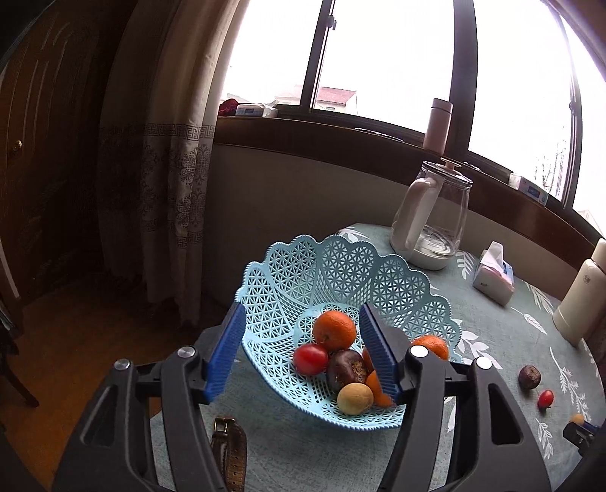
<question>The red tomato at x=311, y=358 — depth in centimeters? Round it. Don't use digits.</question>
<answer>Seventeen centimetres</answer>
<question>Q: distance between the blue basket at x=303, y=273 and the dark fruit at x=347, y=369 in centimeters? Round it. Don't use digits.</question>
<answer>Thirteen centimetres</answer>
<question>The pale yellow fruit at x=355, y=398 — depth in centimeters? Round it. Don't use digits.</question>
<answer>Thirteen centimetres</answer>
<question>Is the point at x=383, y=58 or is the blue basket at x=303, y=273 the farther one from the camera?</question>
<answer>The point at x=383, y=58</answer>
